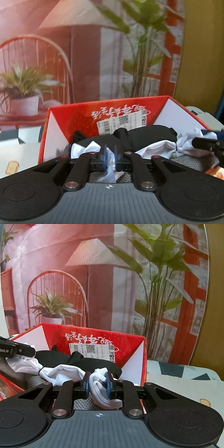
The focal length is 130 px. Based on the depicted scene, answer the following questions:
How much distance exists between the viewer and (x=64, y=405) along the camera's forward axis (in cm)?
5.9

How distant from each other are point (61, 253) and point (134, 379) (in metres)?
0.613

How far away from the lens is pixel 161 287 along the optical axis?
1.489ft

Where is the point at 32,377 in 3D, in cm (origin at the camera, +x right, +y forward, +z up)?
(-12.5, 16.7, -6.4)

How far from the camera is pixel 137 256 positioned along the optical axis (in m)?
0.430

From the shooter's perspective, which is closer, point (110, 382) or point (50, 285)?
point (110, 382)

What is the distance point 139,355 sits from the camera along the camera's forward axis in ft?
0.833

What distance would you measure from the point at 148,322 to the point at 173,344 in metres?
0.148

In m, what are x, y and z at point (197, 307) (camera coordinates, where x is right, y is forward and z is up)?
(0.350, 0.435, 0.121)

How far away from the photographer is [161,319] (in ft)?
1.651

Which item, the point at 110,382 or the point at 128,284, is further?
the point at 128,284

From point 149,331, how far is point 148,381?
0.252 meters

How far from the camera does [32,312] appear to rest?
67.0 cm

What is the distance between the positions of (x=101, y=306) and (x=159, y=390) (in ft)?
1.679

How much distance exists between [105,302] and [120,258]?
0.672 feet

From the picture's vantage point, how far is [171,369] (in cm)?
40.4

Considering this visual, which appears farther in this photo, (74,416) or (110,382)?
(110,382)

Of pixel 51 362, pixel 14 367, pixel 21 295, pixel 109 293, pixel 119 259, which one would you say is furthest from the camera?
pixel 21 295

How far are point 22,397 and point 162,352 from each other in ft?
1.854

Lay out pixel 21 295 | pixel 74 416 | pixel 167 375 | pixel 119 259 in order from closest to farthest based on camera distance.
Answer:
pixel 74 416, pixel 167 375, pixel 119 259, pixel 21 295

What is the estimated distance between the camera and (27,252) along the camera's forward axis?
516 mm

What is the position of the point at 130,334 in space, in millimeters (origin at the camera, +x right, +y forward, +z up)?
(43, 306, 2)

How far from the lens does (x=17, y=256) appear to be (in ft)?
1.756
